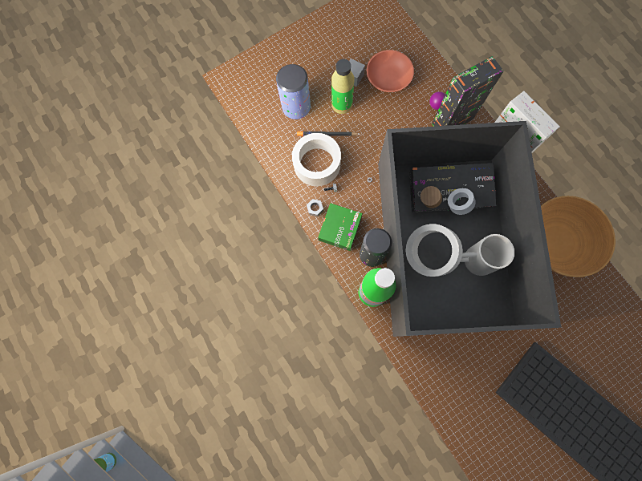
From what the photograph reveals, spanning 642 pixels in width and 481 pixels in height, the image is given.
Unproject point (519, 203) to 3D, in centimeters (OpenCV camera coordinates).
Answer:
(38.5, -7.2, 85.9)

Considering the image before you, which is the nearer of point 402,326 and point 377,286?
point 377,286

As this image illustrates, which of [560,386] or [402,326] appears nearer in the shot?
[402,326]

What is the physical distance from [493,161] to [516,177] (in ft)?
0.410

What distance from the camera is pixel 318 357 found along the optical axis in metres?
1.761

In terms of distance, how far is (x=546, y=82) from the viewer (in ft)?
6.555

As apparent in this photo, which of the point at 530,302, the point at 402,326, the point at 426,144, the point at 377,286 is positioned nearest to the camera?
the point at 377,286

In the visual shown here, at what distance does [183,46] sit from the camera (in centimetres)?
208.8

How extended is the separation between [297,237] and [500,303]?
107.1 cm

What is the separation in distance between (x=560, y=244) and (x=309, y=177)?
1.814 ft

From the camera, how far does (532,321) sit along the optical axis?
2.733ft

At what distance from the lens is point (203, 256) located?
6.112 feet

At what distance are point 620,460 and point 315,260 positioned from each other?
1215mm

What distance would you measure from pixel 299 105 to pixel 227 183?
3.387ft

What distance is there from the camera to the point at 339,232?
93.4 centimetres

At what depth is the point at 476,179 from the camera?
36.52 inches

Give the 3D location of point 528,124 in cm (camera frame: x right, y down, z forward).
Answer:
(39.0, -21.8, 83.4)

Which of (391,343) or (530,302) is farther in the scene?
(391,343)

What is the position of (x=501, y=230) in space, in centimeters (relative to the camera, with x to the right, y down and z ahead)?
(38.9, -2.2, 95.3)

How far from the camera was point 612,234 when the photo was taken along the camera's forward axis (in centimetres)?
88.5

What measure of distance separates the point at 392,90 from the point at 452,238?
0.389 metres

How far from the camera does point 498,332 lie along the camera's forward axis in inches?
35.81

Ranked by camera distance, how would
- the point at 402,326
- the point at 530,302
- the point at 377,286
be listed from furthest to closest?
the point at 530,302, the point at 402,326, the point at 377,286
